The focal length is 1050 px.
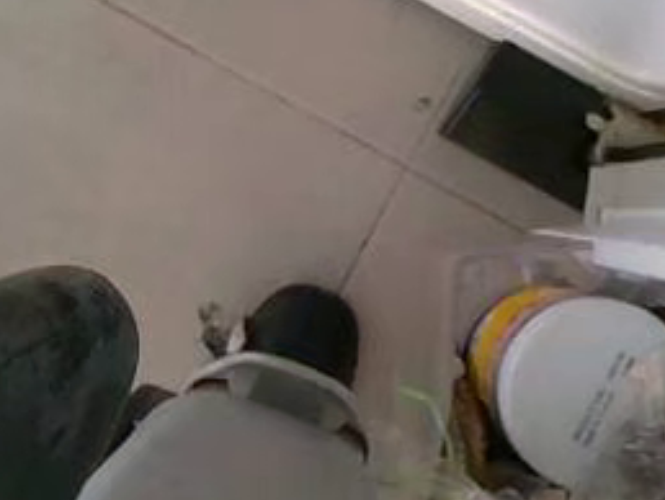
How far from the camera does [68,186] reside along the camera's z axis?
637mm

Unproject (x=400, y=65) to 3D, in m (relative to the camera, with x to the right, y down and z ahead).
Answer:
(0.042, -0.111, 0.626)

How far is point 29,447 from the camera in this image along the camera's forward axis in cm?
8.0

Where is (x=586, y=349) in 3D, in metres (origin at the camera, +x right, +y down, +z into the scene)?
(0.105, 0.041, 0.428)

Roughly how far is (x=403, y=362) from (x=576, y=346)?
22.4 centimetres

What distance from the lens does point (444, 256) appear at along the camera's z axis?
2.100 ft

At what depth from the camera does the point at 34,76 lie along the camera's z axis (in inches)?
24.86

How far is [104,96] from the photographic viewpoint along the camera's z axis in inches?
24.88

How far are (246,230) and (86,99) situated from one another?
126 mm

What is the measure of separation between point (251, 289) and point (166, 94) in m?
0.130

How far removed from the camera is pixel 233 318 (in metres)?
0.643

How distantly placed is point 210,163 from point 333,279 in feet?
0.340

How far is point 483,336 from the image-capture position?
1.639ft

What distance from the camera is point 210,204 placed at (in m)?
0.637
